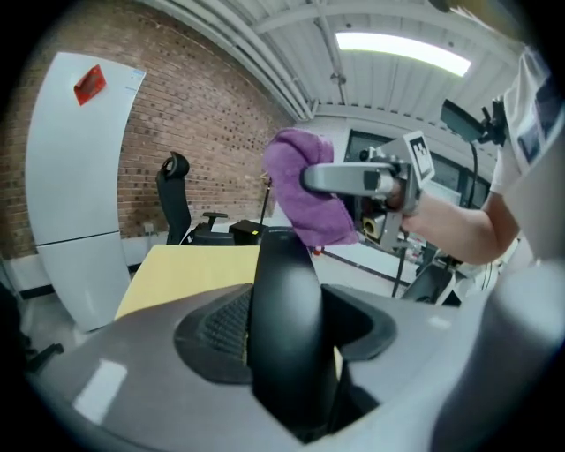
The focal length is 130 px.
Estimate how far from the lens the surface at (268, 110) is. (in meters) Looks like 1.74 m.
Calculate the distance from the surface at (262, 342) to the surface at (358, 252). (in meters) They're about 2.91 m apart.
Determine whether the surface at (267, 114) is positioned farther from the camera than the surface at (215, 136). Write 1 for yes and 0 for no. 1
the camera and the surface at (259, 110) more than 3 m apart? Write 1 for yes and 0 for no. 0
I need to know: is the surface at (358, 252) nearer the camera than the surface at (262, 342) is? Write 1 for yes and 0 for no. 0
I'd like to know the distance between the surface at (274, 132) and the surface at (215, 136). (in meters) Just about 1.14 m.
